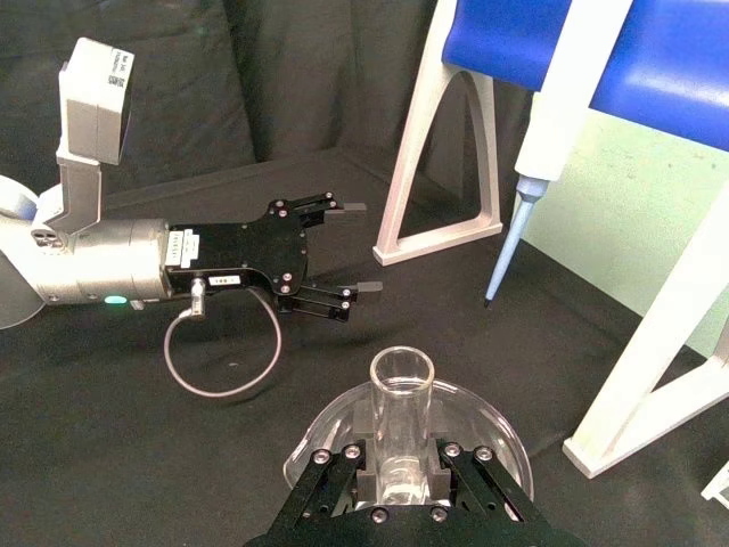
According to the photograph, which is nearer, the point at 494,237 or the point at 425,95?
the point at 425,95

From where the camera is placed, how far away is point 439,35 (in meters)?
0.388

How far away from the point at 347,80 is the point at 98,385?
57.3 centimetres

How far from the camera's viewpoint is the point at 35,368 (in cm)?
38.1

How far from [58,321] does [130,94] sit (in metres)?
0.310

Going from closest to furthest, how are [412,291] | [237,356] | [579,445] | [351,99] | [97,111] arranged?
[97,111]
[579,445]
[237,356]
[412,291]
[351,99]

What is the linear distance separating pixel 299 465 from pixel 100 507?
0.679 feet

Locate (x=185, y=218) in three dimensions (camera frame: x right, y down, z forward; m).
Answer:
(-0.238, -0.075, 0.596)

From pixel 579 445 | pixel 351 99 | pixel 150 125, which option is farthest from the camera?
pixel 351 99

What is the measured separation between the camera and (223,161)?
70.5 cm

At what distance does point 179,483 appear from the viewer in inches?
11.71

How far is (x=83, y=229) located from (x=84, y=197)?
0.028m

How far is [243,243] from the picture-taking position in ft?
1.053

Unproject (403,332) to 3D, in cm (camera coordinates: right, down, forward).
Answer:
(3.7, 5.3, 41.5)

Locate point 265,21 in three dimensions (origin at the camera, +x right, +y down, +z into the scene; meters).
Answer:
(-0.139, -0.361, 0.633)

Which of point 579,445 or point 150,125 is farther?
point 150,125

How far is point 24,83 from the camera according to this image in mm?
553

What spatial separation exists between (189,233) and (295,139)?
476mm

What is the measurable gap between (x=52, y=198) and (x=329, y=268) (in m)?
0.279

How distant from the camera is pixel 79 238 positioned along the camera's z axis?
286 mm

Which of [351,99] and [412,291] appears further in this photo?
[351,99]

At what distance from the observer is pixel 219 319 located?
42.4cm

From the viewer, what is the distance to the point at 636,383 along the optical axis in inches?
10.22
